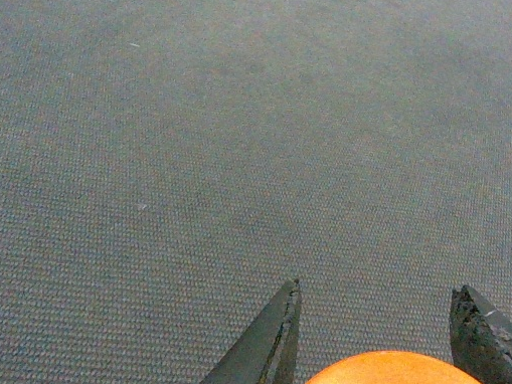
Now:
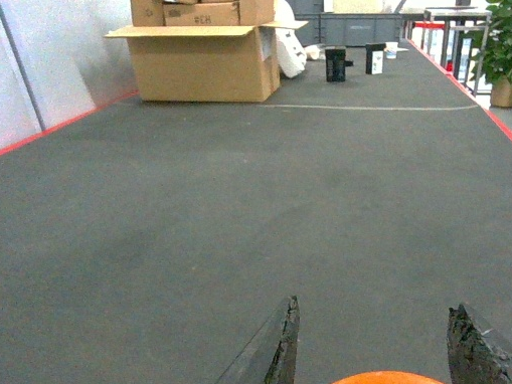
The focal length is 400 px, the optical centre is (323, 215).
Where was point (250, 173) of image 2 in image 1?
out of view
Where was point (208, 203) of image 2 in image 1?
out of view
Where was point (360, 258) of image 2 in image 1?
[327, 73]
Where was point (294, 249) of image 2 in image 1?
[195, 39]
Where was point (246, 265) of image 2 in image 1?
[83, 53]
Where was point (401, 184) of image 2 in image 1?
out of view
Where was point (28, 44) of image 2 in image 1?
out of view
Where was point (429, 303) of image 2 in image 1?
[462, 171]
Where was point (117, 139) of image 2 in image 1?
out of view
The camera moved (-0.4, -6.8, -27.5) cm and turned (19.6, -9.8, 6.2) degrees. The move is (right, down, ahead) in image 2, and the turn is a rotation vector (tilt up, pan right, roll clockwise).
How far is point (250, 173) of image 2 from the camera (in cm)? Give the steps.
Same point in image 1: out of view, so can't triangulate
Estimated depth ≈ 87.7 cm
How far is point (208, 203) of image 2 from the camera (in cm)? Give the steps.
Same point in image 1: out of view, so can't triangulate
Estimated depth ≈ 75.5 cm
